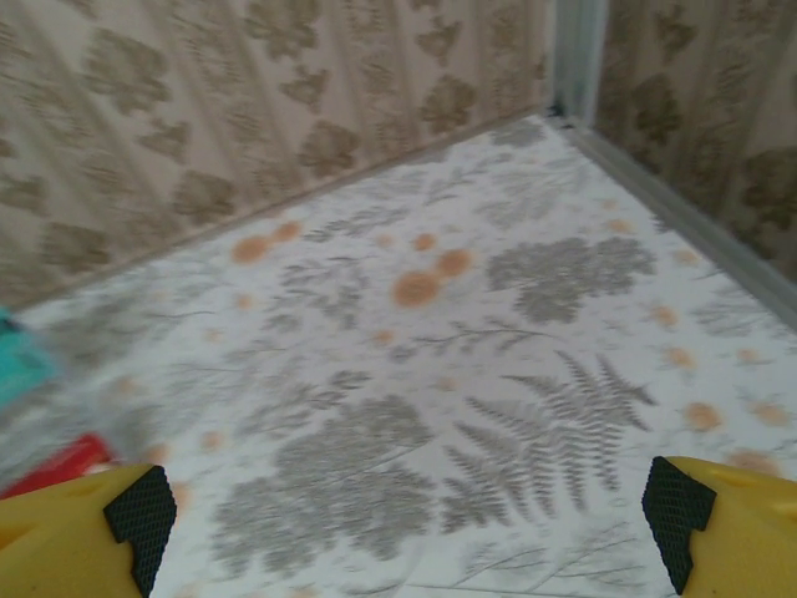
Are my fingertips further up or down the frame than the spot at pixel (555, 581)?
up
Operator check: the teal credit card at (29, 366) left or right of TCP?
left
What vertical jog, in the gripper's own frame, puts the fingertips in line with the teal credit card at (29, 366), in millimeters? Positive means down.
104
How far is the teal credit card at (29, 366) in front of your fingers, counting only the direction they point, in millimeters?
203
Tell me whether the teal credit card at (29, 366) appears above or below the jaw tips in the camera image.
above
